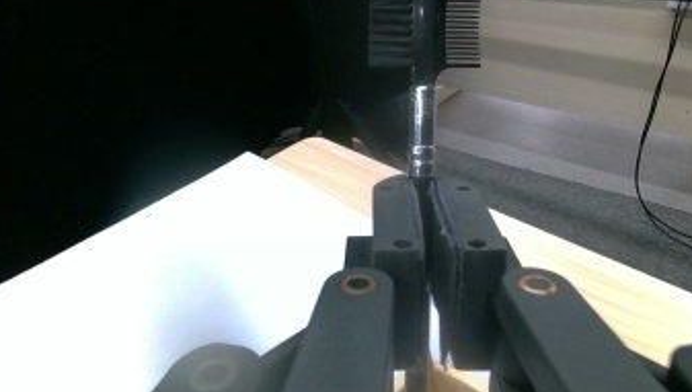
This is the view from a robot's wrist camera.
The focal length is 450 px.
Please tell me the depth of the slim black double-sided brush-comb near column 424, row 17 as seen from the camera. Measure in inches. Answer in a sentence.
The camera is separated from the slim black double-sided brush-comb near column 424, row 17 by 3.9 inches.
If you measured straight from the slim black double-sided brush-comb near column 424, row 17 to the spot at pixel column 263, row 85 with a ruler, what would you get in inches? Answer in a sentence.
A straight line from the slim black double-sided brush-comb near column 424, row 17 to the spot at pixel column 263, row 85 would be 46.6 inches long.
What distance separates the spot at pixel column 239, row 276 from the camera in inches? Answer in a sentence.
From where the picture was taken, the spot at pixel column 239, row 276 is about 15.8 inches away.
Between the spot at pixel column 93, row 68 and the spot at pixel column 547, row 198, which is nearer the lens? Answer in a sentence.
Between the spot at pixel column 547, row 198 and the spot at pixel column 93, row 68, the one that comes first in depth is the spot at pixel column 93, row 68.
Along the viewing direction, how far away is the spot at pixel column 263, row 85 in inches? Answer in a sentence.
The z-distance from the camera to the spot at pixel column 263, row 85 is 48.3 inches.
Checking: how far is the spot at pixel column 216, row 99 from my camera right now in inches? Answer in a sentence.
The camera is separated from the spot at pixel column 216, row 99 by 44.4 inches.
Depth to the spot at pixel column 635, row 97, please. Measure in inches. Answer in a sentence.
By my estimate, the spot at pixel column 635, row 97 is 45.1 inches from the camera.
